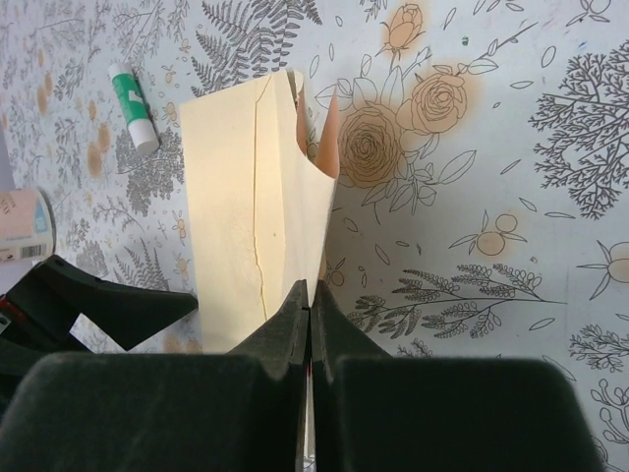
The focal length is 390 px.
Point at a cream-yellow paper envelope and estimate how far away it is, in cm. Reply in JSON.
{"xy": [258, 199], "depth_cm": 26.0}
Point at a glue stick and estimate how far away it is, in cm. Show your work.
Pixel: (121, 74)
Endpoints: (117, 63), (149, 153)
Span in pixels = sqrt((149 - 117)**2 + (153 - 63)**2) = 96 px
Physical span ~ 8.6 cm
Distance from the camera = focal length * physical span / span in pixels = 390 * 8.6 / 96 = 34.9 cm
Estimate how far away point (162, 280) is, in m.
0.37
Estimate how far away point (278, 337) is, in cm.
9.1
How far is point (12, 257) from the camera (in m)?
0.54
